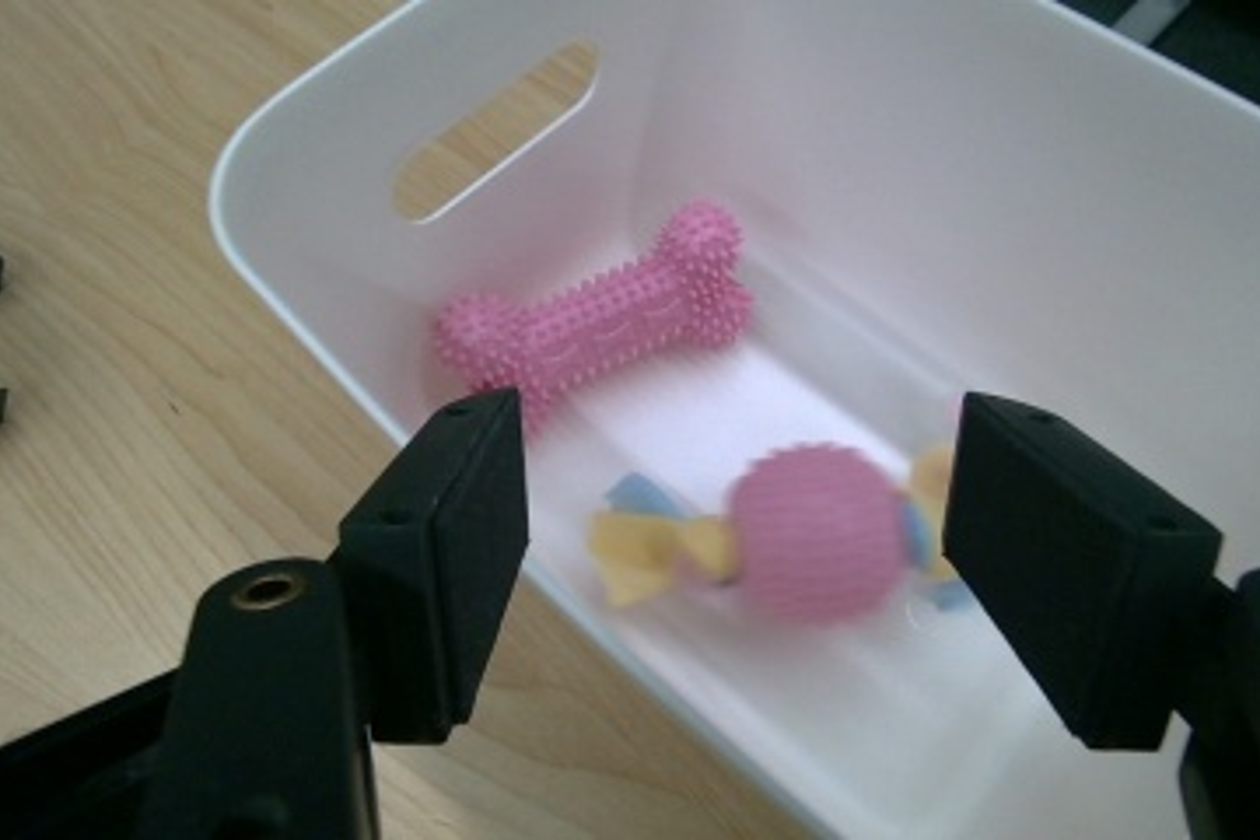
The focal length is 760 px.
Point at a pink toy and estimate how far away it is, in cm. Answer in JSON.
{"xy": [666, 302], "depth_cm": 27.5}
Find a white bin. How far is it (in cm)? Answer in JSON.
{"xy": [1048, 232], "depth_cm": 22.9}
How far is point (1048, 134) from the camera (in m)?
0.21
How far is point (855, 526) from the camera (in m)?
0.23
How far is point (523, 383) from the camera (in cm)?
26.5
